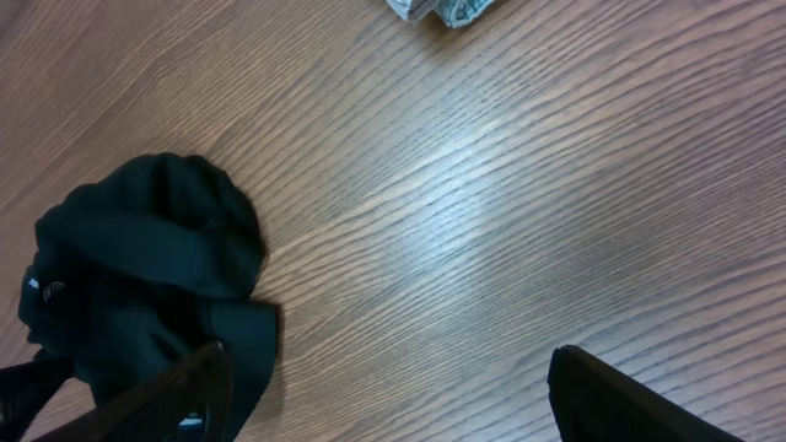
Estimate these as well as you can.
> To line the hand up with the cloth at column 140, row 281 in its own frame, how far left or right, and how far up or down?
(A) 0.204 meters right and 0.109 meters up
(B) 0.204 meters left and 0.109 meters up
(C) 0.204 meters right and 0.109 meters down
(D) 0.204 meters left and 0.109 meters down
D
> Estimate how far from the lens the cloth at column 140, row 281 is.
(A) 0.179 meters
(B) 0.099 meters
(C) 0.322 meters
C
